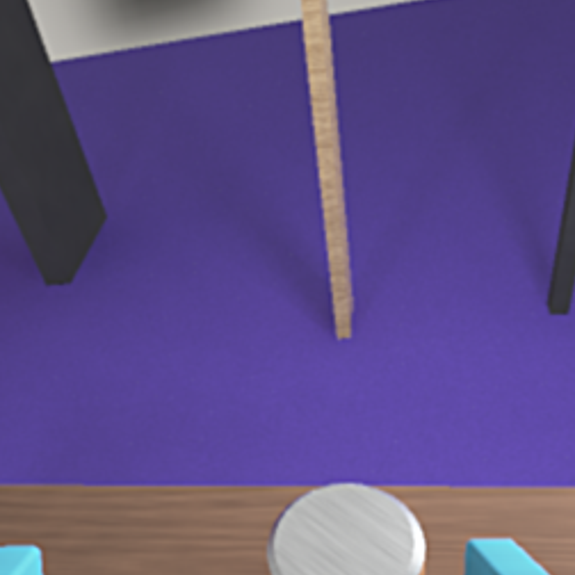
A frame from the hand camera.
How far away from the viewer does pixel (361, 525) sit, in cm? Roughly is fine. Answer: 30 cm
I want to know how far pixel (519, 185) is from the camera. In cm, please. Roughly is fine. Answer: 239 cm
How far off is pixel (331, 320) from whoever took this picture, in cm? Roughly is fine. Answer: 194 cm
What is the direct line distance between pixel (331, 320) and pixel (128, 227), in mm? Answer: 1048 mm
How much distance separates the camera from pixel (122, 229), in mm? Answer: 2600 mm
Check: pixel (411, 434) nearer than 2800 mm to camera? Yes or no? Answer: yes
